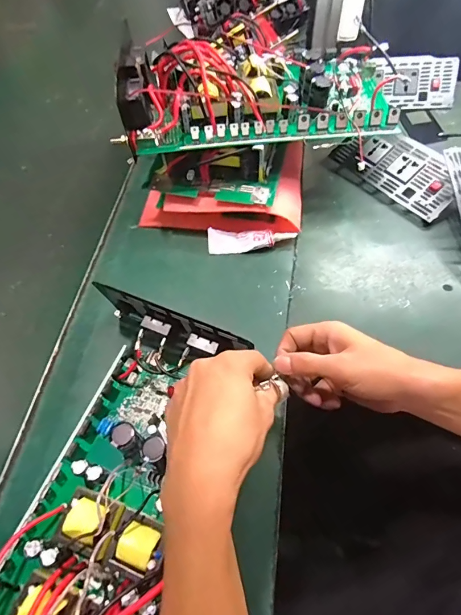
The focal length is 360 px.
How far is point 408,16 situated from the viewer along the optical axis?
612mm

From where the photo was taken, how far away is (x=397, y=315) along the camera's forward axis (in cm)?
44.3

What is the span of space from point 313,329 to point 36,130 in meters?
0.763

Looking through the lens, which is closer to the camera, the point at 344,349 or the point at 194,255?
the point at 344,349

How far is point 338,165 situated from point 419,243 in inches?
7.10

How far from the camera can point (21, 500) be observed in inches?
14.51

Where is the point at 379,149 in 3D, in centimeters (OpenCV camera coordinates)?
(22.9, -24.2, 54.9)

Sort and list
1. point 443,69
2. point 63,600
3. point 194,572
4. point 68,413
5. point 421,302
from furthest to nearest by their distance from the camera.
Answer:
point 443,69, point 421,302, point 68,413, point 63,600, point 194,572

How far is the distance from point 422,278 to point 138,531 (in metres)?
0.431

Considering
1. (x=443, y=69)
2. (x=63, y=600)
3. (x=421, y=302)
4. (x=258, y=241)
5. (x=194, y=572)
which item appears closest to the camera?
(x=194, y=572)

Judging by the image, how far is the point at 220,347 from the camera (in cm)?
36.5

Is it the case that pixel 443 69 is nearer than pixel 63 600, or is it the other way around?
pixel 63 600

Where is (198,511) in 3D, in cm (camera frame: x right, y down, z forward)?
(-1.9, 12.2, 21.5)

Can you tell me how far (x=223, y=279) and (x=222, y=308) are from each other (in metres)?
0.046

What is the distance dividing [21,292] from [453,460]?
65.9cm

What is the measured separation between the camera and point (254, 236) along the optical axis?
1.659ft

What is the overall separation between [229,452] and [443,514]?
0.448 metres

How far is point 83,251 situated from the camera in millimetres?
562

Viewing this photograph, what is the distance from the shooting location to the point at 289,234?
500mm

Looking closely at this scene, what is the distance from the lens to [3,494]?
0.369 meters

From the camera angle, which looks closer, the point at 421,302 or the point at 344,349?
the point at 344,349

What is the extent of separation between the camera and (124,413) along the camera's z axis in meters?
0.394

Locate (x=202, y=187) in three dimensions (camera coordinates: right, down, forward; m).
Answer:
(-0.039, -0.164, 0.492)
